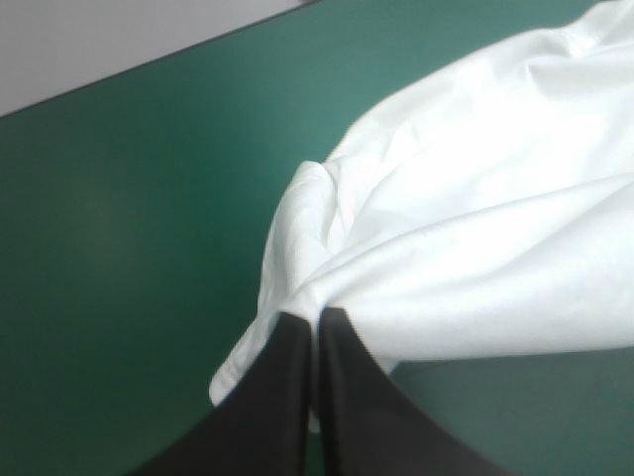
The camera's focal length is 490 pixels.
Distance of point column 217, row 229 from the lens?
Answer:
~398 millimeters
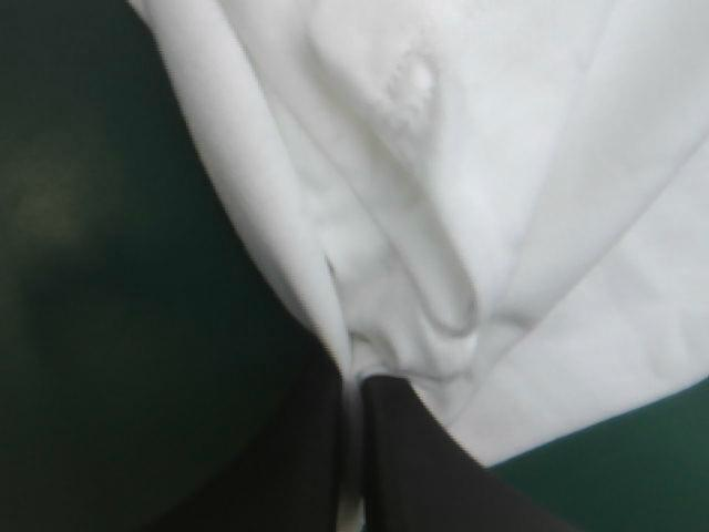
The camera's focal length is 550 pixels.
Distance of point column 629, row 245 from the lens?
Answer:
~123 millimeters
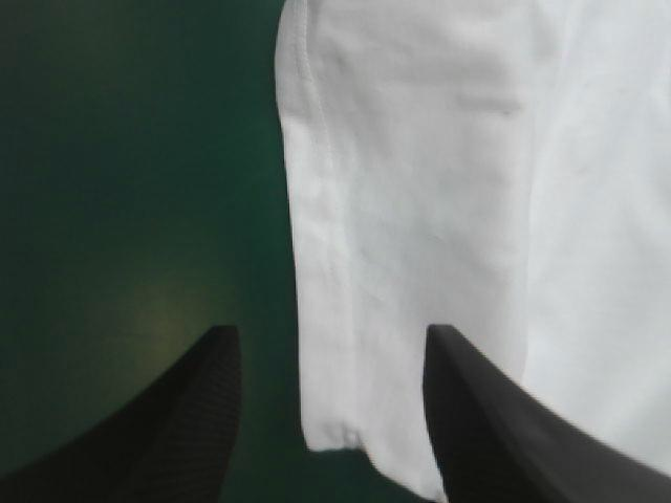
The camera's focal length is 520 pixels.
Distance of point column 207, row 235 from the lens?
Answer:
~223 millimeters
